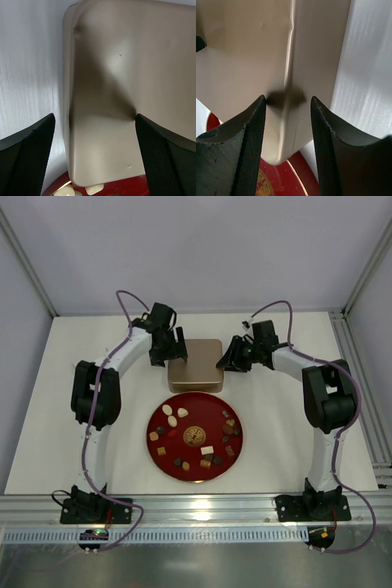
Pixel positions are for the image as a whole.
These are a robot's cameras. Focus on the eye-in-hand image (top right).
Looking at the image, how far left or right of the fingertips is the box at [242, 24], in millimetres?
35 mm left
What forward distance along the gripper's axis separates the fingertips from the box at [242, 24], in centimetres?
4.2 cm
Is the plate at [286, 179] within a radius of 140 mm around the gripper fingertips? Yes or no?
no
